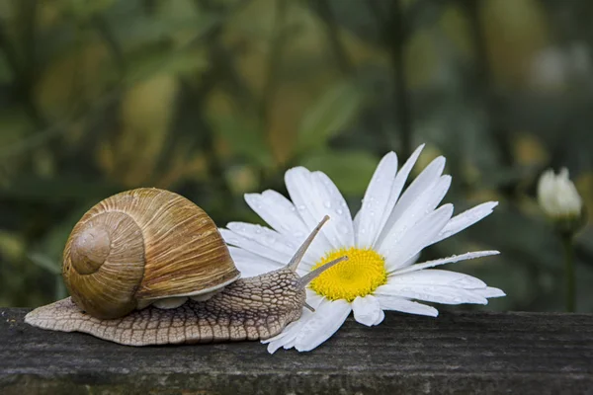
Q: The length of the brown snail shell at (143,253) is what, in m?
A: 0.04 m.
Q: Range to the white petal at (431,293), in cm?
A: 30 cm.
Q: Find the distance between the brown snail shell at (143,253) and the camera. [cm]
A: 31 cm.
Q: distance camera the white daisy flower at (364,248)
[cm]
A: 33 cm.
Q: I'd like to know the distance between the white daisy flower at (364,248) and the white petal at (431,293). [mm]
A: 36 mm.
